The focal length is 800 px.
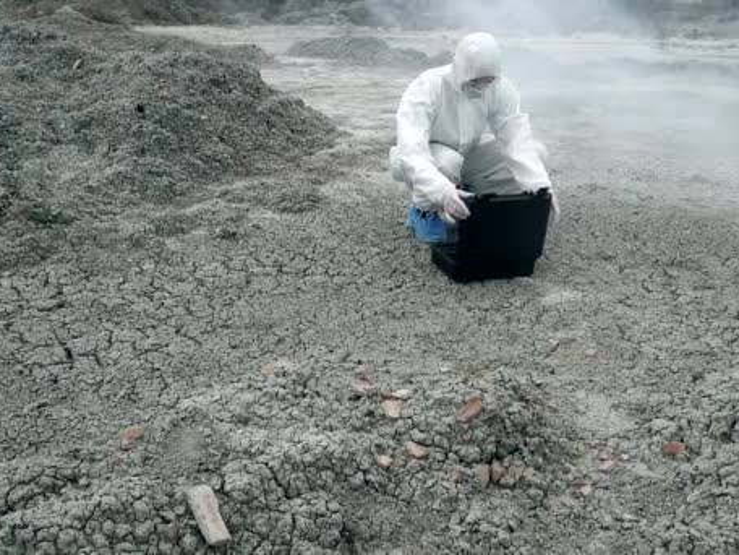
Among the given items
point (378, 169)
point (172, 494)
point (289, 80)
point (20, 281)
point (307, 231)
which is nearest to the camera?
point (172, 494)

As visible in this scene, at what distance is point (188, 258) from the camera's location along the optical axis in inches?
167

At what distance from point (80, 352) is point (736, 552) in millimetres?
2532

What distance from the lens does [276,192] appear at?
5.13 meters

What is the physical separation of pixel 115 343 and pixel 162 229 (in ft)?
4.06

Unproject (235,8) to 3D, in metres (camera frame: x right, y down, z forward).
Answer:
(-3.87, -7.76, 23.10)

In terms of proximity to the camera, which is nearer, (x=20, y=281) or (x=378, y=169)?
(x=20, y=281)

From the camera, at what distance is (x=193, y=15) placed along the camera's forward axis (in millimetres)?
20156

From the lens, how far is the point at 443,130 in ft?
14.1

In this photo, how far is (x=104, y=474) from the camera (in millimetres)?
2546

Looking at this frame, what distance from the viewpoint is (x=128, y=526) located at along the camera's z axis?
2.28m

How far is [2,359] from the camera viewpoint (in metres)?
3.24

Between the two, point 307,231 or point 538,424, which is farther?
point 307,231

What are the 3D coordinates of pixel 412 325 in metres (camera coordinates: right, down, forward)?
(0.20, 0.22, 3.68)

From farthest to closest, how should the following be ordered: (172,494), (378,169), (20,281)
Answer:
(378,169)
(20,281)
(172,494)

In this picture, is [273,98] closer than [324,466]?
No

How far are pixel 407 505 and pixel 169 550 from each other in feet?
2.44

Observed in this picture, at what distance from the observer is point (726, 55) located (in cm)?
1455

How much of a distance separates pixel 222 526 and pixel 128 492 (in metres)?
0.31

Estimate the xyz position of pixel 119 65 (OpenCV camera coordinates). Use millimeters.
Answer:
(-2091, -1767, 6678)

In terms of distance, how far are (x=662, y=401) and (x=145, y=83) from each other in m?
4.39

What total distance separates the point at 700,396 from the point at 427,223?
5.52 feet

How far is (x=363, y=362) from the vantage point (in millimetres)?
3317
